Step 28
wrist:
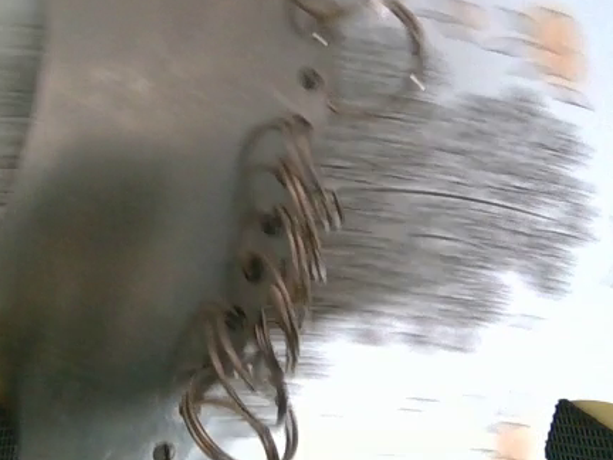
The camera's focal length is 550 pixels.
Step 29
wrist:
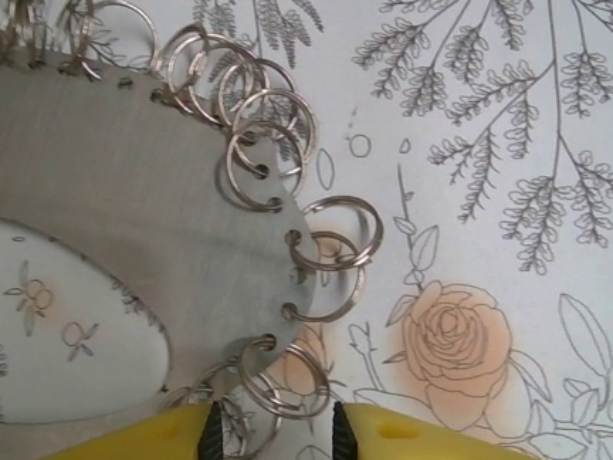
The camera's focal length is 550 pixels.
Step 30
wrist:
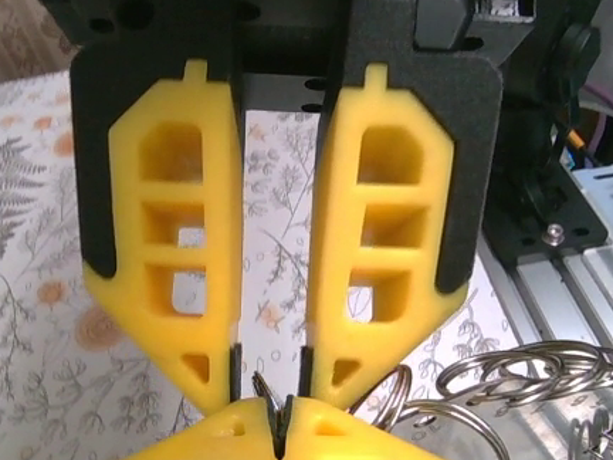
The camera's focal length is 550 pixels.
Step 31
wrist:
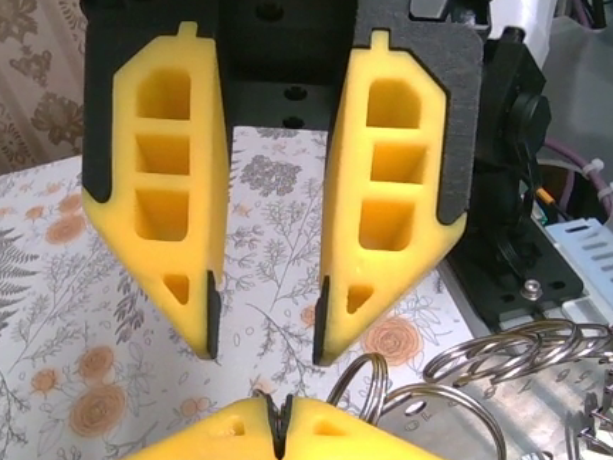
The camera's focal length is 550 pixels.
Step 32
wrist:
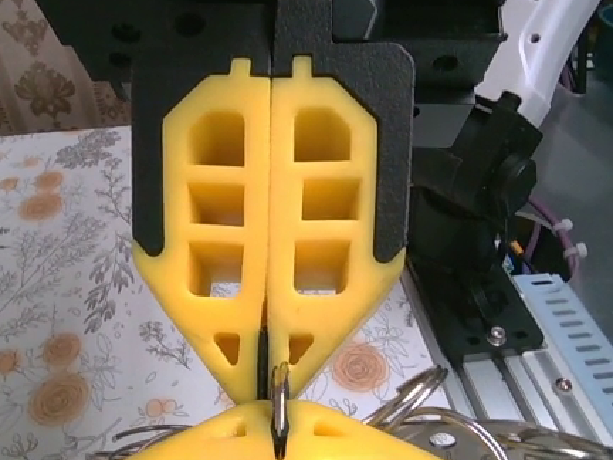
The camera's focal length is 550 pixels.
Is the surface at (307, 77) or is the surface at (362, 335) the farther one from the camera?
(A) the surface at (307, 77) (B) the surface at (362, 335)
B
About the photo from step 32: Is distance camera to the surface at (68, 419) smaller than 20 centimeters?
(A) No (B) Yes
A
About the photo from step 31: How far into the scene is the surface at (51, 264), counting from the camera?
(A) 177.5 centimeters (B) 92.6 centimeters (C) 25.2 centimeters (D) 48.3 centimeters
D
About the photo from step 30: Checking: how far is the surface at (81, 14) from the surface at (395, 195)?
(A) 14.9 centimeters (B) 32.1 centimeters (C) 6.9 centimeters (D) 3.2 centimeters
C
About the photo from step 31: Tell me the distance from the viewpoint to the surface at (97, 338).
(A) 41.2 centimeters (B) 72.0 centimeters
A
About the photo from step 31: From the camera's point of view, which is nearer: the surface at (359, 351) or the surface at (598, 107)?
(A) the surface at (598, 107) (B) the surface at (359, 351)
B
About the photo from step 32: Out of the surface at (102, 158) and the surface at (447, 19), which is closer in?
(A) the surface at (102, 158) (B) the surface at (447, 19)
B
